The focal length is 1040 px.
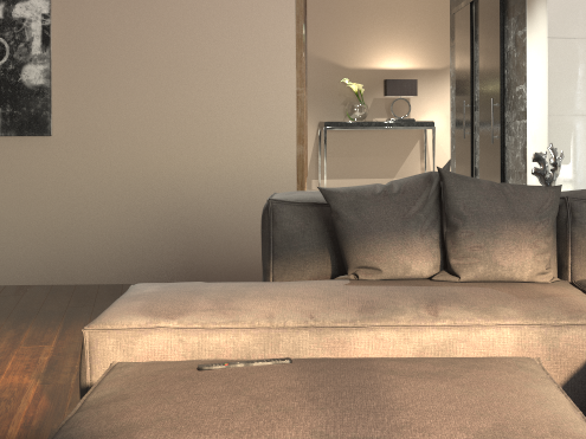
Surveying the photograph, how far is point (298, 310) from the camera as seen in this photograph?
122 inches

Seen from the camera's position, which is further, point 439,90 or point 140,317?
point 439,90

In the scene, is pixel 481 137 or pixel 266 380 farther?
pixel 481 137

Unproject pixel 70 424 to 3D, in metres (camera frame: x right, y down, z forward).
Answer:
(-0.42, 0.39, 2.08)

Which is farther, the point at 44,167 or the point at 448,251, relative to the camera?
the point at 44,167

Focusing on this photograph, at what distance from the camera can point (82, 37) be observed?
600cm

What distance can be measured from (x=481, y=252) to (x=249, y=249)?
2.82 m

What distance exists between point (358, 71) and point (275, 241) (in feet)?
31.9

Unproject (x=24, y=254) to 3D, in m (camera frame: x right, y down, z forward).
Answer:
(-1.53, 0.20, 6.14)

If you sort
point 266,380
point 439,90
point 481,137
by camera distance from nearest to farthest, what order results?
point 266,380, point 481,137, point 439,90

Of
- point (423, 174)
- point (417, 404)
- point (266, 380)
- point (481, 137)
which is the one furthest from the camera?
point (481, 137)

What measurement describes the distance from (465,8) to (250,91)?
4.45m

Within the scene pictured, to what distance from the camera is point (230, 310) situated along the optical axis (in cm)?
313

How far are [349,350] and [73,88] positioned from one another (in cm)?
353

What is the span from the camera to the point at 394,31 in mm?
13232

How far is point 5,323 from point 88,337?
2.16m

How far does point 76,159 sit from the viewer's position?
19.9 feet

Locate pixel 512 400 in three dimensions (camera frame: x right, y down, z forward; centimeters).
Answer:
(43, 36, 207)

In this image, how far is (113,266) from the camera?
6.13m

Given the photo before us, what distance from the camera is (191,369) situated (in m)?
2.37

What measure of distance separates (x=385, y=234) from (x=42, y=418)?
126 cm

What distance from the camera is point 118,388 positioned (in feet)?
7.52

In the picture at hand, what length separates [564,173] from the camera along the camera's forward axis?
6740 millimetres
